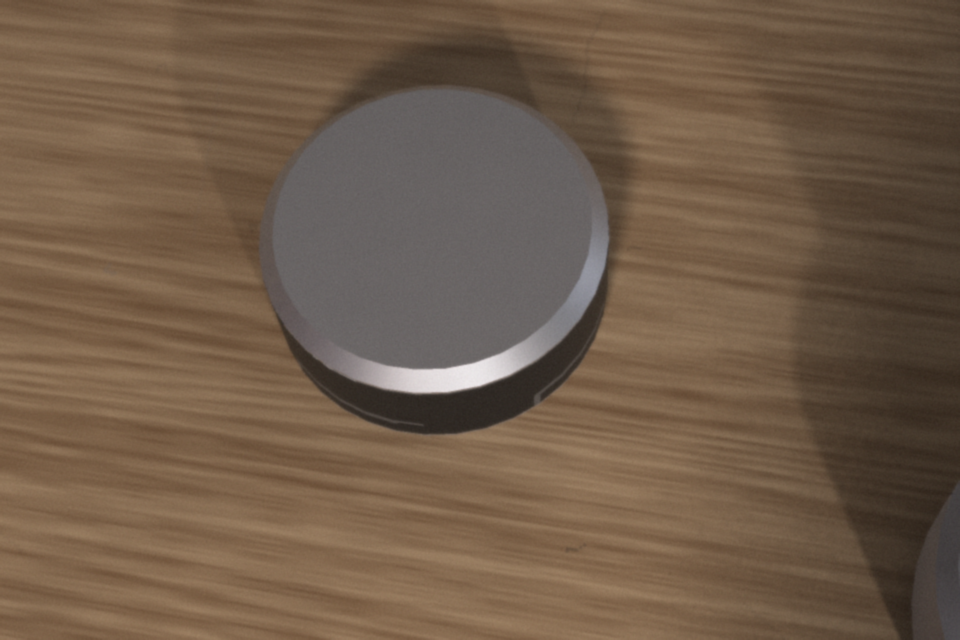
<question>Where along the depth axis is the can near (437, 258), counting from the camera in mm?</question>
<answer>approximately 373 mm</answer>
<question>How far away does the surface at (523, 300) sit from the point where this was shot in mm?</question>
<answer>approximately 366 mm</answer>
<question>The surface at (921, 44) farther than the surface at (319, 289) by in mm?</question>
<answer>approximately 62 mm</answer>
<question>How far does the surface at (515, 119) sit from the can near (437, 258) in mm?</question>
<answer>approximately 43 mm</answer>
<question>So how far away from us is the surface at (515, 119) in this picture in mm?</question>
<answer>approximately 388 mm</answer>
<question>Please compare the surface at (405, 389) and the surface at (74, 87) and say which is nearer to the camera.</question>
<answer>the surface at (405, 389)</answer>
<question>depth of the surface at (185, 403)
[mm]</question>
<answer>approximately 398 mm</answer>
<question>What's the distance between the surface at (523, 300) and the surface at (185, 403) in mm?</question>
<answer>approximately 94 mm</answer>
